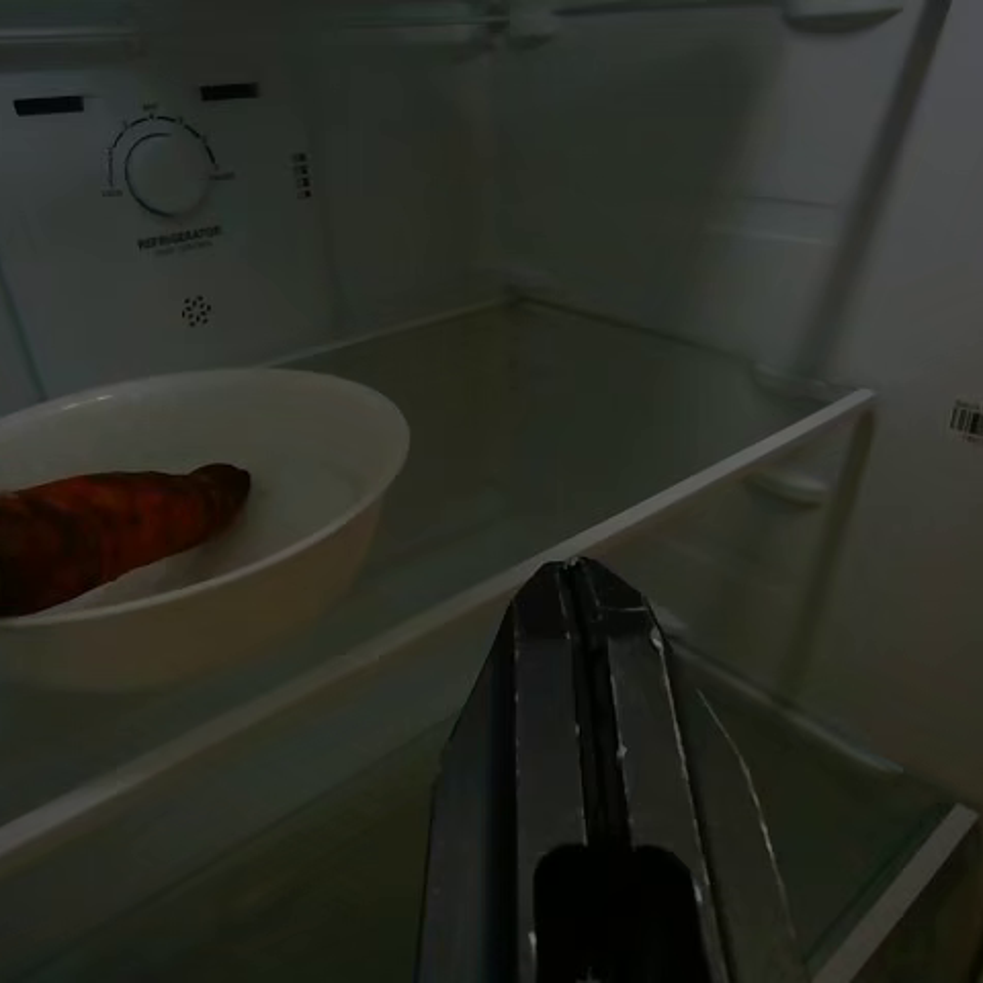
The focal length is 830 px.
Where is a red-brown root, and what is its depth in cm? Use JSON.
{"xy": [68, 537], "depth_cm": 20.2}
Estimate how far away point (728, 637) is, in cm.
51.8
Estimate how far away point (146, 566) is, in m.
0.244
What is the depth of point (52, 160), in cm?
39.0
